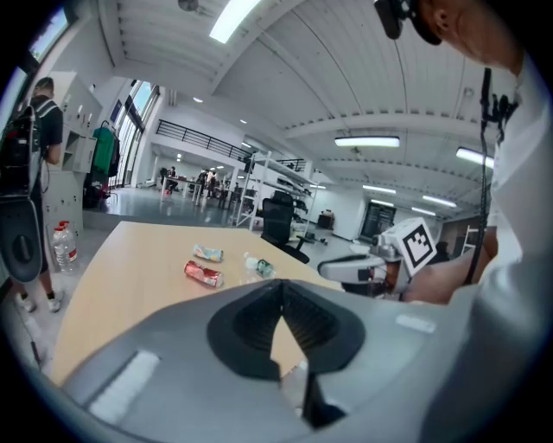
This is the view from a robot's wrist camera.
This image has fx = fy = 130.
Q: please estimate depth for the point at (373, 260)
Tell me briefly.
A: It's roughly 0.17 m from the lens.
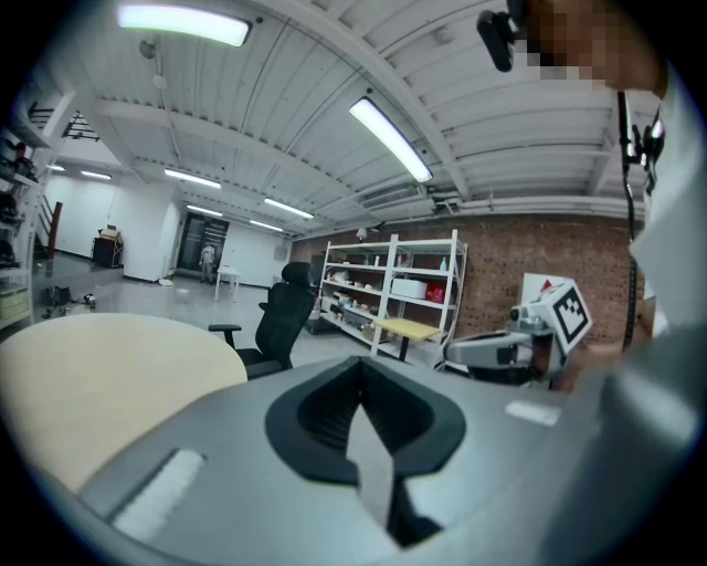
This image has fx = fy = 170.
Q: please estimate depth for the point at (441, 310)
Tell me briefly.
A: It's roughly 2.42 m from the lens.
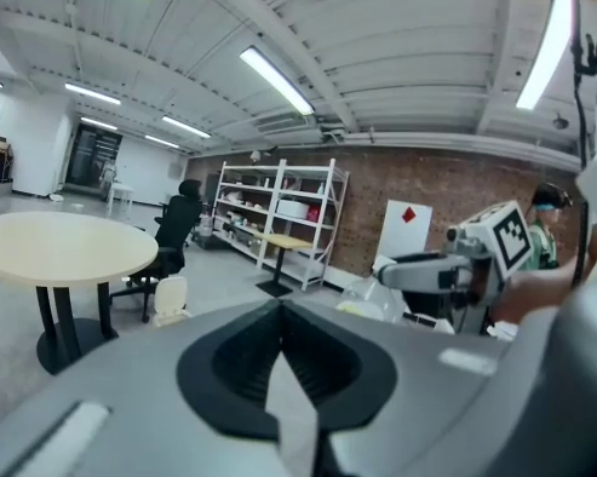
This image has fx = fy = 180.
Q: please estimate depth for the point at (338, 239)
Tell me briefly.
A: It's roughly 3.00 m from the lens.
